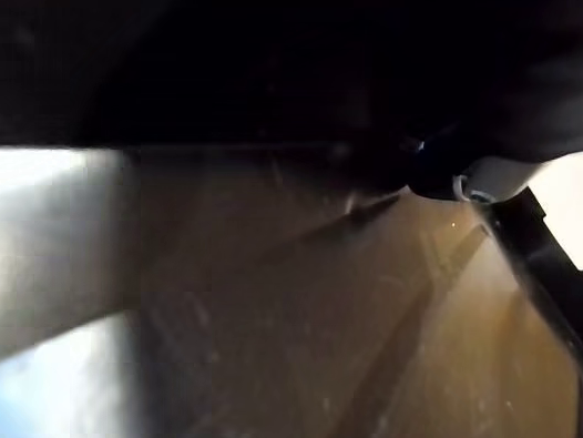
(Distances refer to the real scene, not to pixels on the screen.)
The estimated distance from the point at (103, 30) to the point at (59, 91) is 1 centimetre.
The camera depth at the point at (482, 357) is 11 centimetres.
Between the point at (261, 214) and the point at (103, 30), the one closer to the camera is the point at (103, 30).
